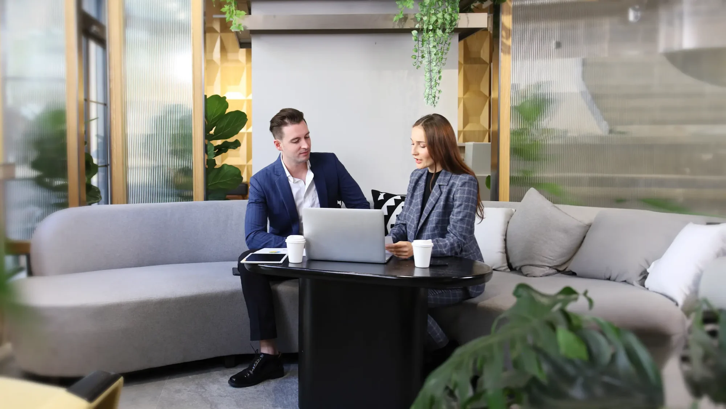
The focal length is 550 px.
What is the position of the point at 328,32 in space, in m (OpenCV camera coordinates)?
(-0.22, -1.10, 3.50)

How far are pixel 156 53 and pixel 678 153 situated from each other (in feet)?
9.30

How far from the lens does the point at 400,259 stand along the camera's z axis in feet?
6.95

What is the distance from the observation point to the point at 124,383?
2443mm

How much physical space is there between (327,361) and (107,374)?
108 centimetres

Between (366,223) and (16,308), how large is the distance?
1.31 meters

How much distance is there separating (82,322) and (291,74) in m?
1.94

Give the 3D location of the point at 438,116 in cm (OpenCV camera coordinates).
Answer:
(32, -38, 233)

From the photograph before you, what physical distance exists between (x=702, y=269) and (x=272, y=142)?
2.47 m

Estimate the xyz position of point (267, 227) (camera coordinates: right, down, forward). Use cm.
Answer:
(-52, 13, 299)

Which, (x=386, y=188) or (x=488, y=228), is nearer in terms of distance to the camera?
(x=488, y=228)

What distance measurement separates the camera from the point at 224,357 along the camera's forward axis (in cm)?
272

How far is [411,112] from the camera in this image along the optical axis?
3529 millimetres

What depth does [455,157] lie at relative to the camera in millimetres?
2348

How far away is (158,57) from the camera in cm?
331

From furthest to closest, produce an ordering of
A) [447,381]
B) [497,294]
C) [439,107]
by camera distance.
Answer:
1. [439,107]
2. [497,294]
3. [447,381]

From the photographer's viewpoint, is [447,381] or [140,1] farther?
[140,1]

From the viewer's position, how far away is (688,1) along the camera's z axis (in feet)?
5.72

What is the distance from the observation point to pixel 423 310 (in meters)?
2.05

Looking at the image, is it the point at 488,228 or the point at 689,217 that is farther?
the point at 488,228

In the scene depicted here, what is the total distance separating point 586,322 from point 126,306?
224cm

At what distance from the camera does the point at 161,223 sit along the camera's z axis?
120 inches

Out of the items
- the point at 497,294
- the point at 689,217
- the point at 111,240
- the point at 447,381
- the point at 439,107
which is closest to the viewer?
the point at 447,381
